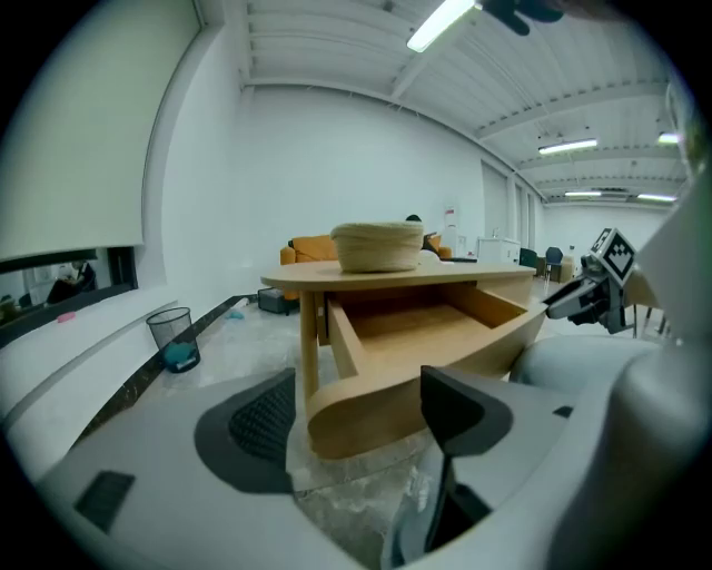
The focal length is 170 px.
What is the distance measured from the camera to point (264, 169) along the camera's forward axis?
4.812 ft

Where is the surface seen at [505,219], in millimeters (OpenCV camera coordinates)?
(3528, -1578, 3050)

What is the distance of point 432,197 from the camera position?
7.088 feet

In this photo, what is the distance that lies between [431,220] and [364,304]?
2.30 m

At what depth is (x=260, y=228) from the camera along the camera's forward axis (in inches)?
62.49

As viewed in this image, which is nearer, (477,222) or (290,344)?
(290,344)

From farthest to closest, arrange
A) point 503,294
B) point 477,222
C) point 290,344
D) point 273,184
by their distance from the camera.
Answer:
1. point 477,222
2. point 273,184
3. point 290,344
4. point 503,294

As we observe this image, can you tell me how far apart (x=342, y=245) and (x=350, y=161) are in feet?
6.60

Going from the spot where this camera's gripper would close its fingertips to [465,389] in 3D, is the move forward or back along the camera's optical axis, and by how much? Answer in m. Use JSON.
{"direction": "back", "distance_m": 0.052}

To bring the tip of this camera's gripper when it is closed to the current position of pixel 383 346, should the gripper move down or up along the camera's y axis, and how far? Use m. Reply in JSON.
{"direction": "down", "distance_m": 0.044}

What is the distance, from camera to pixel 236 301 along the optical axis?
5.046ft

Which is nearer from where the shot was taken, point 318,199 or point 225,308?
point 225,308

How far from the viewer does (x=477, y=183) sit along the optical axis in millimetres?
2454

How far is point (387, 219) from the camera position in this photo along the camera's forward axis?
2.01 metres

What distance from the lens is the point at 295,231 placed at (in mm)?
1710

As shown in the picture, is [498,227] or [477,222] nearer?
[477,222]

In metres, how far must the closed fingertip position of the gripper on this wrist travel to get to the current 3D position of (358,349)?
0.05

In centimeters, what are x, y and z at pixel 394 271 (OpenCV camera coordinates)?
(7.3, -2.9, 31.7)

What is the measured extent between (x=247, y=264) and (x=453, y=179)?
317.8 cm

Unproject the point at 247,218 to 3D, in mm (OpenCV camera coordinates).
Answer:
(-1147, -713, 1517)

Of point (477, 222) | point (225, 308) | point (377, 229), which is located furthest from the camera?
point (477, 222)

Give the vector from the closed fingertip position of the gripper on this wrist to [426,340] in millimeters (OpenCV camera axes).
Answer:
(115, 41, 166)

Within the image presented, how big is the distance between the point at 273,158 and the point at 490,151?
4.27 meters

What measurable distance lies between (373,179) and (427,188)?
86.3 centimetres

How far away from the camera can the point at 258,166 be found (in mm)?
1437

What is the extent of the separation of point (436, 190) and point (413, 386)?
109.99 inches

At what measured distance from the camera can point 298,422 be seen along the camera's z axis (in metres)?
0.43
